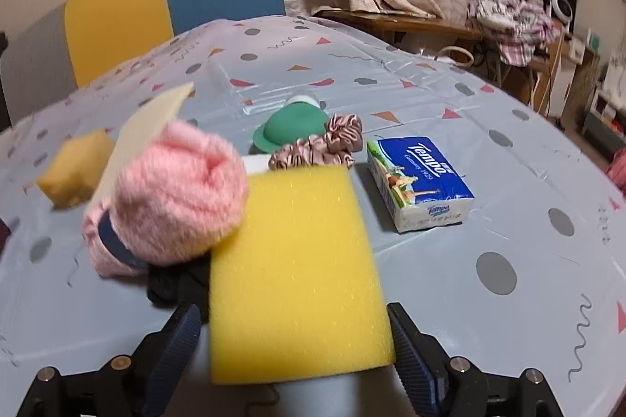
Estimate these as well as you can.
Estimate the distance between the camera and the green cap. Give it in m.
About 0.210 m
Set the gripper width for the yellow sponge: how wide is it, in m?
About 0.067 m
Is it the Tempo tissue pack or the yellow sponge that's farther from the camera?
The Tempo tissue pack
